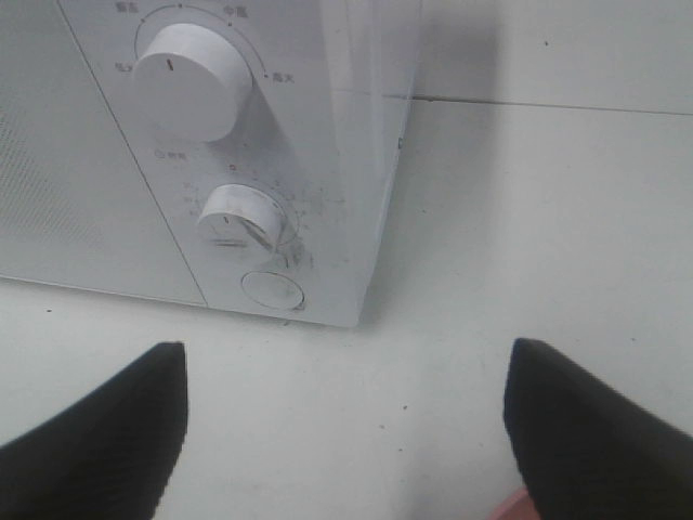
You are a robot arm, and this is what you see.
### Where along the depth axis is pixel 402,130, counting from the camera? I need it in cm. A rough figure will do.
41 cm or so.

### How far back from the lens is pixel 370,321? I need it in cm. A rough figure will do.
Around 33 cm.

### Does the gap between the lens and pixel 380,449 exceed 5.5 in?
yep

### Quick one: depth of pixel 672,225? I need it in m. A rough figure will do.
About 0.37 m.

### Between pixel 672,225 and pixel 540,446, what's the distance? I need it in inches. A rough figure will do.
About 13 in, straight-line.

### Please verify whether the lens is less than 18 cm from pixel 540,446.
yep

